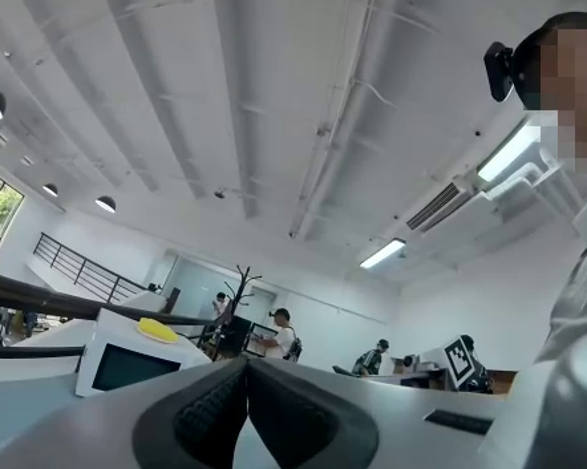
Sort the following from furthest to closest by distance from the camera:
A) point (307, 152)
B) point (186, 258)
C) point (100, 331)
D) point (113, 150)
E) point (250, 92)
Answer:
point (186, 258)
point (113, 150)
point (307, 152)
point (250, 92)
point (100, 331)

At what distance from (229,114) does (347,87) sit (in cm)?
151.5

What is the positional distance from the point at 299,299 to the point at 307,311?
1.052 ft

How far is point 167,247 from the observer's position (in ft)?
14.31

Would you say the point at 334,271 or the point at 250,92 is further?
the point at 334,271

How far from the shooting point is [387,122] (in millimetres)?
2128

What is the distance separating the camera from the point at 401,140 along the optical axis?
223.4 cm

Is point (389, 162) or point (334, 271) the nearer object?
point (389, 162)

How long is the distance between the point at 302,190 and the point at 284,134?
0.98 meters

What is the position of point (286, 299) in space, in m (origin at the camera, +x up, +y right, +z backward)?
(-1.454, -0.132, -4.374)

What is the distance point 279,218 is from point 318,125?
268.4 cm

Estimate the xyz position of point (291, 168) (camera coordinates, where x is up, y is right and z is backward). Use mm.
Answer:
(1088, -11, -3299)

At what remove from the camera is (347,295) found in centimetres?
456.1

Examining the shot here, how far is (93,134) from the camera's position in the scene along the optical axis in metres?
2.97

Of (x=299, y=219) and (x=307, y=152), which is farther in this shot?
(x=299, y=219)

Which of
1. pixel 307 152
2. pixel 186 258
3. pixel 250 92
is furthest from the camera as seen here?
pixel 186 258

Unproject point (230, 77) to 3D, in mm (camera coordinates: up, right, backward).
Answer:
(1867, -629, -2009)

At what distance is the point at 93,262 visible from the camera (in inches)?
145.92

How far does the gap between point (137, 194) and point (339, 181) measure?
5.49 metres

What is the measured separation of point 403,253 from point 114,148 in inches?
244.45

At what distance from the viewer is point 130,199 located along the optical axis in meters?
4.69

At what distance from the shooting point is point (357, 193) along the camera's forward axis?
10.581 ft

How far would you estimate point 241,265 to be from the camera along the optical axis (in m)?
4.50
